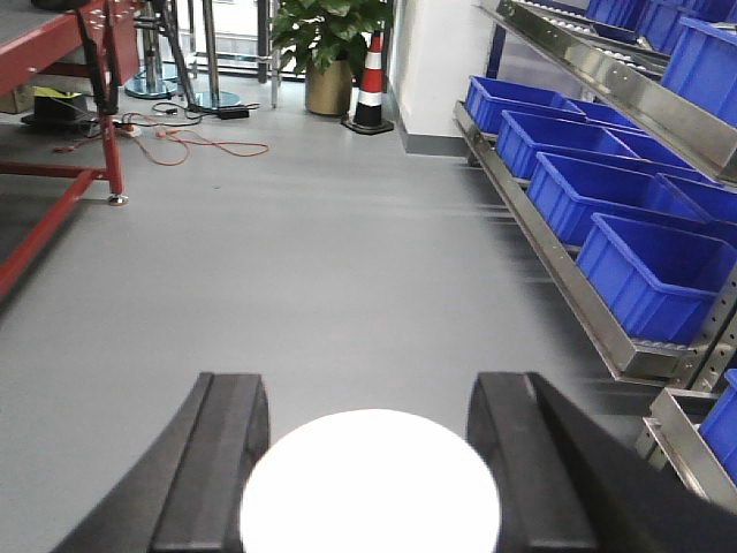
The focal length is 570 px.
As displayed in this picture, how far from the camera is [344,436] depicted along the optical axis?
0.097m

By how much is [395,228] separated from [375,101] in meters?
1.172

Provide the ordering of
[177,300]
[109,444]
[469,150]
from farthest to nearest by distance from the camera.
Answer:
[469,150] > [177,300] > [109,444]

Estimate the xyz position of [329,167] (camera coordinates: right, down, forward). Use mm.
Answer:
(-195, -454, 2874)

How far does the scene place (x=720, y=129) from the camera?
1.121 meters

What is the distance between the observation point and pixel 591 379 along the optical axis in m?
1.796

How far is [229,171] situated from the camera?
274.2 centimetres

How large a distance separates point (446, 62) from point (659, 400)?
6.843 feet

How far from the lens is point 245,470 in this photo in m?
0.101

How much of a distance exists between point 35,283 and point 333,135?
1.795 meters

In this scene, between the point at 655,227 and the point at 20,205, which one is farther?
the point at 20,205

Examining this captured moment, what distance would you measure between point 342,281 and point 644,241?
994 millimetres

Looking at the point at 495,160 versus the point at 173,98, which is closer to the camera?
the point at 495,160

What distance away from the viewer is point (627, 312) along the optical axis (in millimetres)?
1425

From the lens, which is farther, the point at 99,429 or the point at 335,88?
the point at 335,88

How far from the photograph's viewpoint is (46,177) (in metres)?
2.486

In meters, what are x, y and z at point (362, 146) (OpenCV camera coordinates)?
(-0.035, -0.610, 3.138)

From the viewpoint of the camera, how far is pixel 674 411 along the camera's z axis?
4.024ft

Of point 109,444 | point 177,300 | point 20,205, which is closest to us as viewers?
point 109,444

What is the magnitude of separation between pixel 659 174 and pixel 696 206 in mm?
238

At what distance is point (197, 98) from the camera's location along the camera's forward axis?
3418 millimetres

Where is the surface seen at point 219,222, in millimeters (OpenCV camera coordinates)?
(-609, -142, 2334)

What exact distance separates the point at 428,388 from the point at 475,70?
1.832 meters
